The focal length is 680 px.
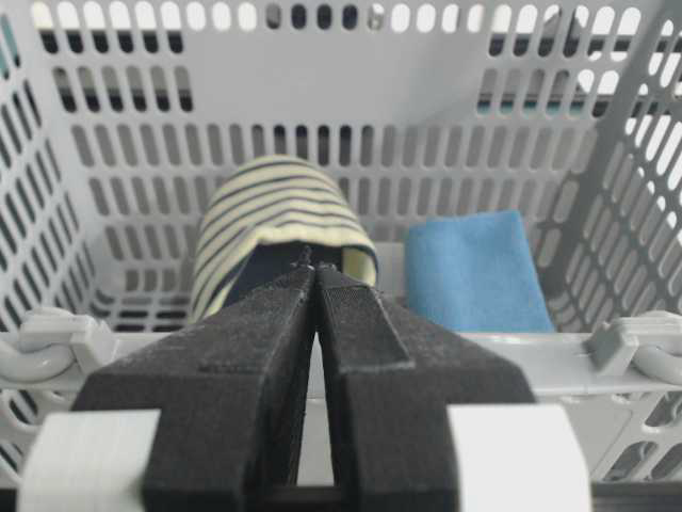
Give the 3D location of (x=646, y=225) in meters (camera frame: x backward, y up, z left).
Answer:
(-0.426, 0.016, -0.200)

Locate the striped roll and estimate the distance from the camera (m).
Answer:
(271, 220), 0.415 m

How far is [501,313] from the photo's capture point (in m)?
0.390

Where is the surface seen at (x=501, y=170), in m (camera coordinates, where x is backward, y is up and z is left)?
(-0.520, 0.063, -0.132)

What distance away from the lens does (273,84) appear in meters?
0.467

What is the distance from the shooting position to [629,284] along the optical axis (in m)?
0.441

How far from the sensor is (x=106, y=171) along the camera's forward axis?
1.698 feet

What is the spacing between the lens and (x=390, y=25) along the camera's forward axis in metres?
0.438

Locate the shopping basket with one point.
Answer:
(553, 353)

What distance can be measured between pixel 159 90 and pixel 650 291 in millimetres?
352

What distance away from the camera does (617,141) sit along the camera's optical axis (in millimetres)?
472

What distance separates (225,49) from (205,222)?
116 millimetres

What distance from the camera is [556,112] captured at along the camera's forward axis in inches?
19.45

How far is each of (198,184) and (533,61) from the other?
0.866 feet

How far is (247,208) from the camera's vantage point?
0.445 meters

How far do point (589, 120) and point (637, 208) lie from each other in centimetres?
8.8
